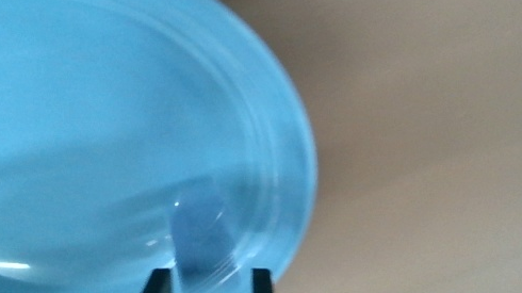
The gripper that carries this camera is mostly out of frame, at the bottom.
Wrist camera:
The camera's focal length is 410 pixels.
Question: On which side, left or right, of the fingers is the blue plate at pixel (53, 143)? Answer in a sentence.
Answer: To grasp the blue plate at pixel (53, 143), the jaws have to slide left.

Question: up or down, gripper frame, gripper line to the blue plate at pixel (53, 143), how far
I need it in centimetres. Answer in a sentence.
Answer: In the eye-in-hand camera, the up/down gap between the gripper's aim and the blue plate at pixel (53, 143) is 6 cm up.

